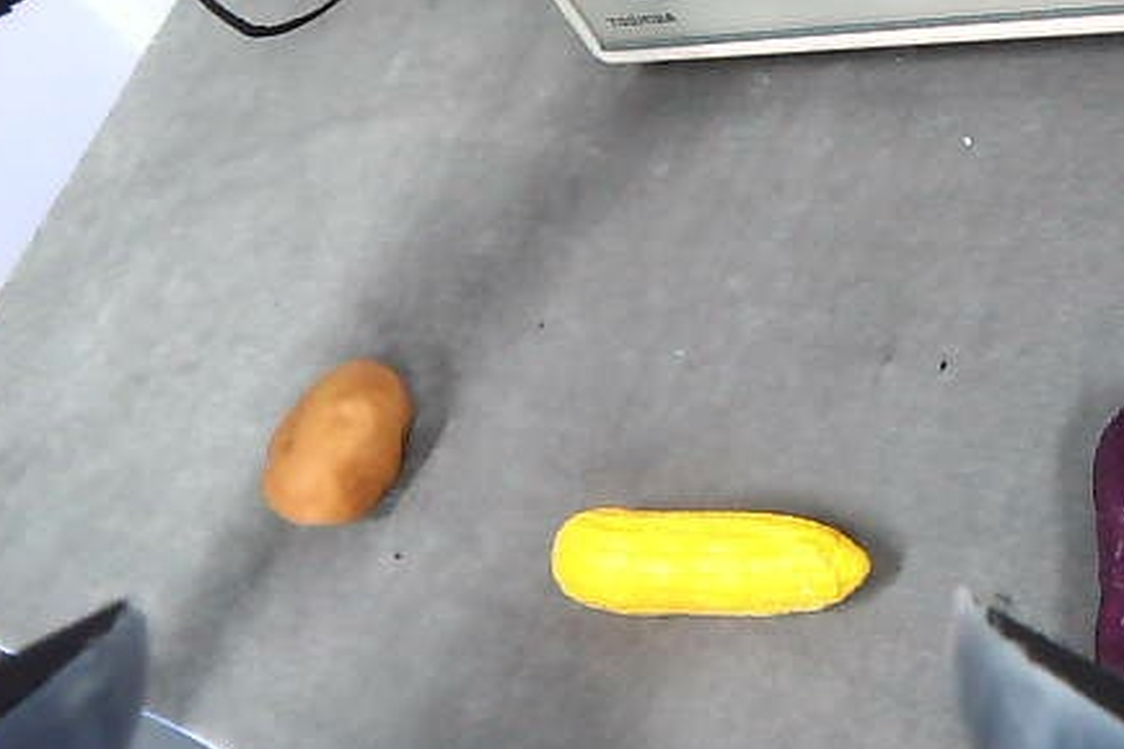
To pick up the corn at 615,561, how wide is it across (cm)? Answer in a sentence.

To fit around the corn at 615,561, the fingers should spread 4 cm.

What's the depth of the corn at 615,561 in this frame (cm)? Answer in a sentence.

Seen from the camera, the corn at 615,561 lies at a depth of 47 cm.

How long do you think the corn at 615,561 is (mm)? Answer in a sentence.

End to end, the corn at 615,561 spans about 129 mm.

